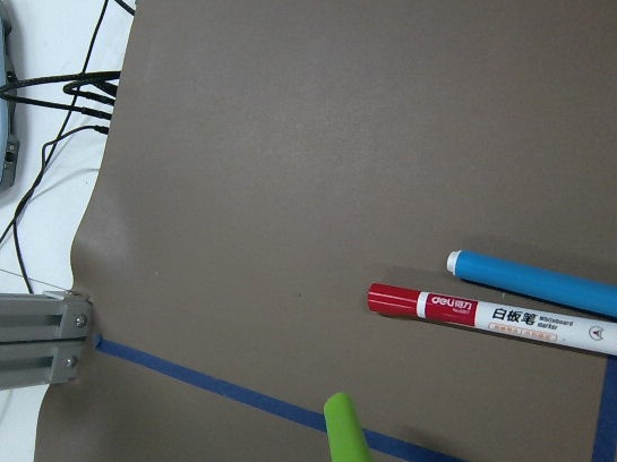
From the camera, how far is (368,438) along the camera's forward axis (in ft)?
1.02

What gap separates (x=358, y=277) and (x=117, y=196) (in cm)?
22.7

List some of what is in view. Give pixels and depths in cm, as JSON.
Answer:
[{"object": "green pen", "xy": [346, 438], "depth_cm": 20.6}]

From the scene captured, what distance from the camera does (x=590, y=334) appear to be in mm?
253

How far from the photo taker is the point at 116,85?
0.49 metres

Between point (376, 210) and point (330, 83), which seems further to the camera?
point (330, 83)

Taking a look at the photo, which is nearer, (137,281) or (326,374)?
(326,374)

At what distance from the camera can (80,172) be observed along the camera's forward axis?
618 mm

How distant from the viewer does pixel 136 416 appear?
397mm

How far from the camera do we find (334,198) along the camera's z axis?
0.34m

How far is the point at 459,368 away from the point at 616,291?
9.2 cm

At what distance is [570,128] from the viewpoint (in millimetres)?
283

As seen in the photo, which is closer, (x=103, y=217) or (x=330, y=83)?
(x=330, y=83)

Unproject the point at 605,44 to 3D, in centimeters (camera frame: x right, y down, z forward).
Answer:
(16.3, -10.2, 28.1)

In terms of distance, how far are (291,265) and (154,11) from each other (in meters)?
0.26

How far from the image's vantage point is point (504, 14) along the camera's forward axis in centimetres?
30.9

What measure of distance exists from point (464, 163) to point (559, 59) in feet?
0.25

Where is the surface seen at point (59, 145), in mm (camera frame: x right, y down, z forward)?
(-301, -104, 642)
